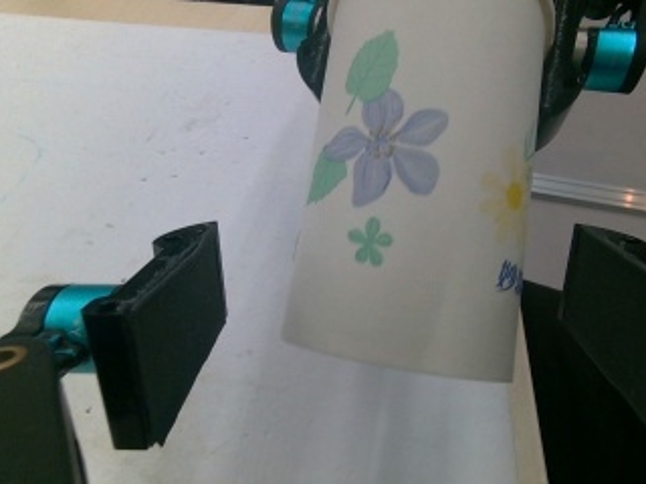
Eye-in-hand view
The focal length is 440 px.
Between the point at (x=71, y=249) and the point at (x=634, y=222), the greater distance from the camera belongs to the point at (x=634, y=222).
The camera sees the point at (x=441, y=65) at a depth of 9.7 centimetres.
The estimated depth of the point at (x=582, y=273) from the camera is 9.1 centimetres.
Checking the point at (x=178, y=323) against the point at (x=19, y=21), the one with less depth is the point at (x=178, y=323).
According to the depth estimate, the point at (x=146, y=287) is 7.7 centimetres from the camera.
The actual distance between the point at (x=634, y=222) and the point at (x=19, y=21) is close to 128.3 centimetres.
